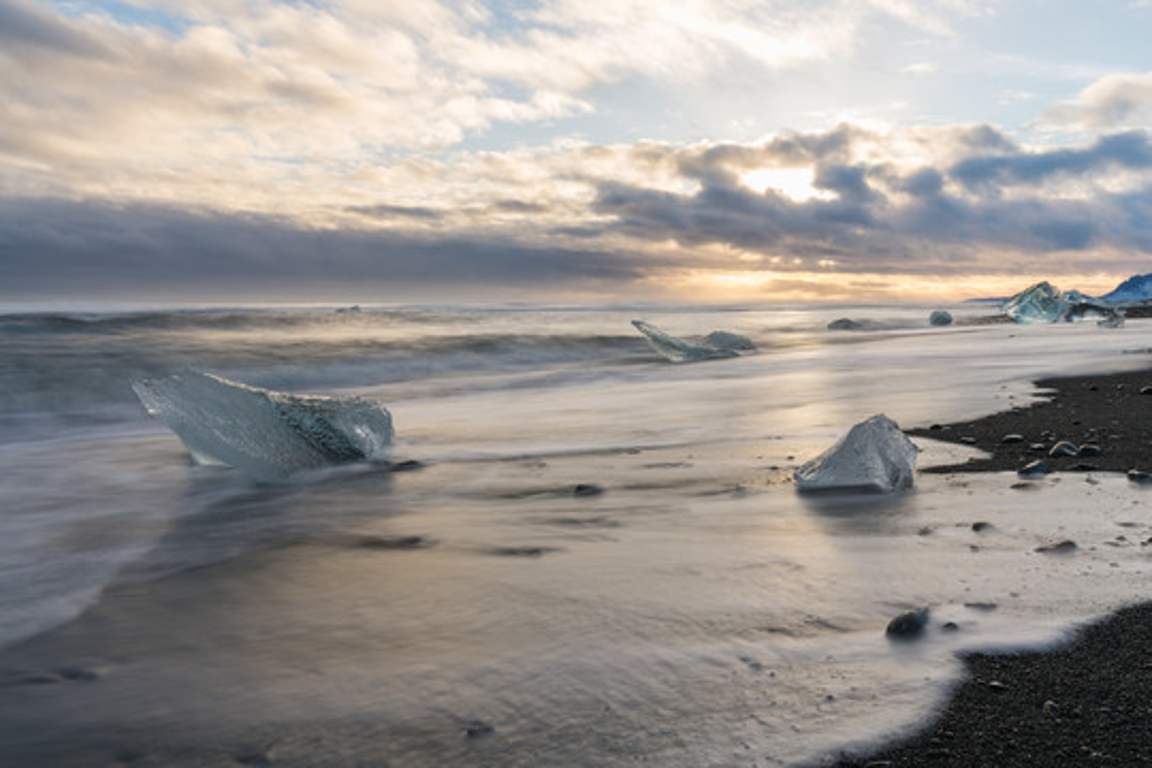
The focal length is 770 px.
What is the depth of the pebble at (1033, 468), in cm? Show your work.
Endpoints: (1019, 476), (1047, 464)
Real size ≈ 15.0 cm
Size in the image = √((1047 − 1019)² + (476 − 464)²) = 30 px
Distance from the camera = focal length × real size / size in the image = 770 × 15.0 / 30 = 385.0 cm
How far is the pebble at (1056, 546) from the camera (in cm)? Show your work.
Endpoints: (1034, 550), (1077, 545)
Real size ≈ 14.3 cm
Size in the image = √((1077 − 1034)² + (550 − 545)²) = 43 px
Distance from the camera = focal length × real size / size in the image = 770 × 14.3 / 43 = 256.1 cm
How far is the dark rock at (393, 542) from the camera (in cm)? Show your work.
Endpoints: (356, 544), (431, 542)
Real size ≈ 31.0 cm
Size in the image = √((431 − 356)² + (544 − 542)²) = 75 px
Distance from the camera = focal length × real size / size in the image = 770 × 31.0 / 75 = 318.3 cm
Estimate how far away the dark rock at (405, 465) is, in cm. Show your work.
Endpoints: (389, 468), (424, 464)
Real size ≈ 22.3 cm
Size in the image = √((424 − 389)² + (468 − 464)²) = 35 px
Distance from the camera = focal length × real size / size in the image = 770 × 22.3 / 35 = 490.6 cm
